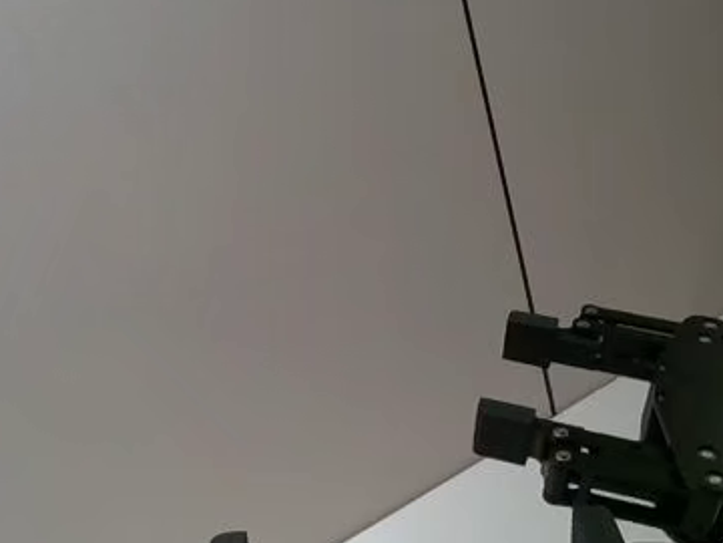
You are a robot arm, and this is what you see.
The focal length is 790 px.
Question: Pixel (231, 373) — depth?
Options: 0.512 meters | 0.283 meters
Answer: 0.512 meters

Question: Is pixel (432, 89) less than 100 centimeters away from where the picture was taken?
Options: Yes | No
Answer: Yes

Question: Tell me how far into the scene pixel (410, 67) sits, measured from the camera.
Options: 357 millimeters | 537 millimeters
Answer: 537 millimeters

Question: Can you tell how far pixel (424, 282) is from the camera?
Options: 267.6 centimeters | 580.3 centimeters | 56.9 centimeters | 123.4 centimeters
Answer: 56.9 centimeters

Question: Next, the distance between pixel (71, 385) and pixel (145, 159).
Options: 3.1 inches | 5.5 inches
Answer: 5.5 inches

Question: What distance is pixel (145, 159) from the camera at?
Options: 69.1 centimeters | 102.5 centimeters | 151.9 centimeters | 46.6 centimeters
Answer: 46.6 centimeters

